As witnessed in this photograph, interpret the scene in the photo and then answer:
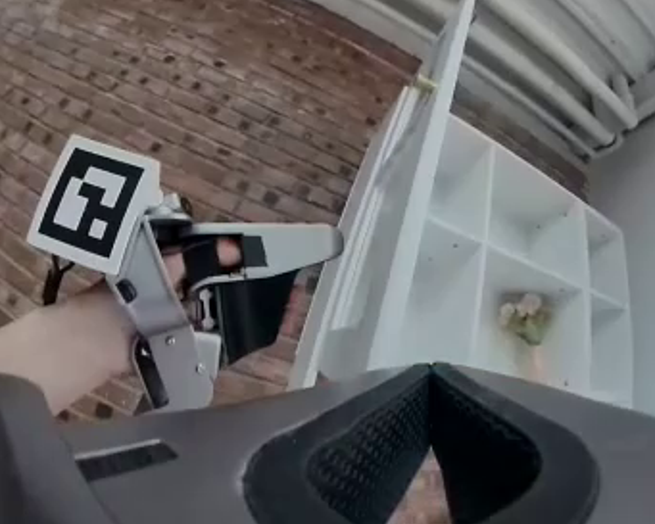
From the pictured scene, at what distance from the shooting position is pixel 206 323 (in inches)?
8.56

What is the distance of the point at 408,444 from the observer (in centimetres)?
9.5

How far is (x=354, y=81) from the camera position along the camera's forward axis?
38.74 inches

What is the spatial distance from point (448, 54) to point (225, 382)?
0.788 metres

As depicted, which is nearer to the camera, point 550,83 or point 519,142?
point 550,83

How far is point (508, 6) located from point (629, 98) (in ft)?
3.003

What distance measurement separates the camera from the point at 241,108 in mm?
864

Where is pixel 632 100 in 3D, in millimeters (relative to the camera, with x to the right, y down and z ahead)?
(1527, -836, 797)

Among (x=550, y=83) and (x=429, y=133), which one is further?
(x=550, y=83)

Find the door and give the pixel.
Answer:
(388, 185)

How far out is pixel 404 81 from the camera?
104.4cm

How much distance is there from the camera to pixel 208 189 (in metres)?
0.795

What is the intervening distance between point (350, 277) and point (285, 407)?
35.7 centimetres

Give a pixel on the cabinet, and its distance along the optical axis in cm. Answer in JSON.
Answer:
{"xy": [544, 250], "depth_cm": 81.2}

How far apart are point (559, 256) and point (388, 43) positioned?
3.843 ft

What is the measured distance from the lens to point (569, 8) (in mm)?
732

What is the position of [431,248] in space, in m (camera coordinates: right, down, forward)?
(0.196, -0.023, 0.532)

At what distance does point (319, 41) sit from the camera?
0.995 meters

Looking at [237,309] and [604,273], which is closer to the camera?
[237,309]
